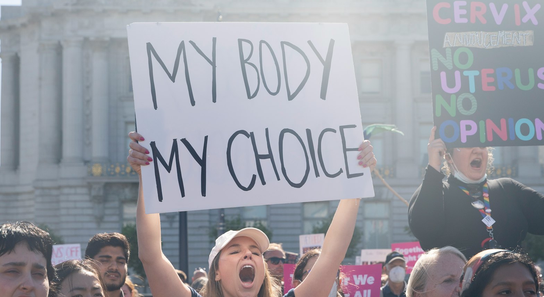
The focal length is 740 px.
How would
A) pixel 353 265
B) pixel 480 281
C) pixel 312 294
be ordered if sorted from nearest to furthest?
pixel 480 281 < pixel 312 294 < pixel 353 265

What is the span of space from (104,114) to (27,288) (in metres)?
39.1

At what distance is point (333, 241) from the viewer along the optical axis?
3841 mm

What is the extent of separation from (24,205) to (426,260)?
43.0 metres

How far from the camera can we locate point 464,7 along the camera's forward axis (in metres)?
4.54

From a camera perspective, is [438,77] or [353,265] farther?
[353,265]

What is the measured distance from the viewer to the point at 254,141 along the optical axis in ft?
12.5

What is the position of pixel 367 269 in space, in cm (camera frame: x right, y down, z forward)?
(98, 124, 756)

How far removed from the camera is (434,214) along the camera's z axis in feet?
13.7

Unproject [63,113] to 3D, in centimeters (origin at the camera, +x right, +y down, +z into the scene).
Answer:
(-1189, -201, 4182)

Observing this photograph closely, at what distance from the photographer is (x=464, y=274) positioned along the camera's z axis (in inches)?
122

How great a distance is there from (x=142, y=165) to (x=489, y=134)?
2.10m

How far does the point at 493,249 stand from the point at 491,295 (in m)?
0.23

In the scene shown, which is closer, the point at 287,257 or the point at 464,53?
the point at 464,53

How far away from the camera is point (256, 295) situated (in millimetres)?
3603

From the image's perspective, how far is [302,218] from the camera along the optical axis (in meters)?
41.7

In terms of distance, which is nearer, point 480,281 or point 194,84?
point 480,281

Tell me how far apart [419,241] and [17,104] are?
149 ft

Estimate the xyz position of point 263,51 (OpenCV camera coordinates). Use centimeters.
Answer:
(-4, -52, 395)

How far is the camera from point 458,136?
4345 millimetres

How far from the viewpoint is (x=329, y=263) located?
3.78 meters

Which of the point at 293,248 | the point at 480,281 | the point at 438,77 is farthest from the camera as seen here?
the point at 293,248

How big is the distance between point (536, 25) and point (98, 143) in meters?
38.3
